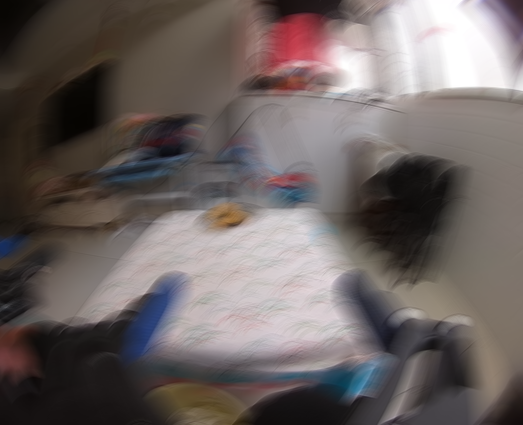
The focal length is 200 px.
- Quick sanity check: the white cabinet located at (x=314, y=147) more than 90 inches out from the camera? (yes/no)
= No.
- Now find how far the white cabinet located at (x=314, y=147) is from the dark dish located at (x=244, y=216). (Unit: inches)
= 37.9
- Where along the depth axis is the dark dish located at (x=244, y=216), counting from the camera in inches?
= 23.8
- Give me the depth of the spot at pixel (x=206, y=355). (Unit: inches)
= 8.6
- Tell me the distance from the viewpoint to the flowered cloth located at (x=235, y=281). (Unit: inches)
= 14.2
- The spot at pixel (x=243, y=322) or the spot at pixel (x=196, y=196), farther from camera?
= spot at pixel (x=196, y=196)
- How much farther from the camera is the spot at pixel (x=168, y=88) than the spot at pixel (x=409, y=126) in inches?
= 11.2
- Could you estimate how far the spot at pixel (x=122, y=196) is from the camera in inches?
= 57.5
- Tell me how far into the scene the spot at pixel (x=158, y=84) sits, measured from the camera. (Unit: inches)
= 49.8
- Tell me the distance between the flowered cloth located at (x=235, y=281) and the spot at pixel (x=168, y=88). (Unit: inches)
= 66.9
